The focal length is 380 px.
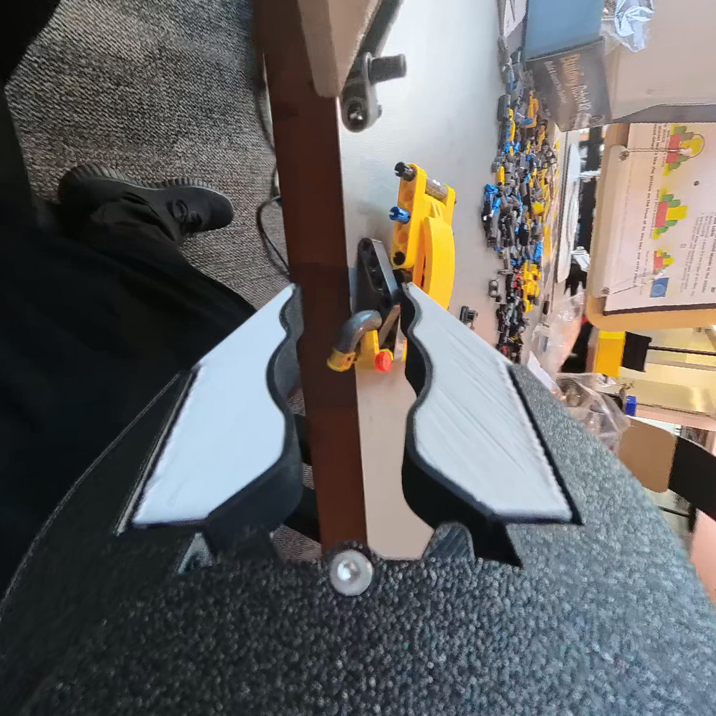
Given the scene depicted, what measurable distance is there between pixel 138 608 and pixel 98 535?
0.056 ft

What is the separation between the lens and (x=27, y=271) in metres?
0.174

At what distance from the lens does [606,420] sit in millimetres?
551

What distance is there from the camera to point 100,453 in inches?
6.46

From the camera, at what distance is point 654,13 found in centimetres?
42.2

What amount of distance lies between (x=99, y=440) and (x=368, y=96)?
167 millimetres

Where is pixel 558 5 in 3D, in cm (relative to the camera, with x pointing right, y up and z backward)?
(15.5, 27.5, -27.5)

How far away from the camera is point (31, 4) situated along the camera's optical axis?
25.0cm

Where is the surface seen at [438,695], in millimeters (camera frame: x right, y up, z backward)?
(9, -36, -45)

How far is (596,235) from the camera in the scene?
0.564 m

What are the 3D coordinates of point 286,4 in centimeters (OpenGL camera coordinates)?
(-2.5, 12.2, -12.0)

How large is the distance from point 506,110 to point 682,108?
1.007 feet

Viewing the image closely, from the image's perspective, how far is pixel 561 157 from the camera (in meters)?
0.536

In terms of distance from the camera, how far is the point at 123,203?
0.543 metres

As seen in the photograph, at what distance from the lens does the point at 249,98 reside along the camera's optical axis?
0.850m

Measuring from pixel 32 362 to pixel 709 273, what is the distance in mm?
791
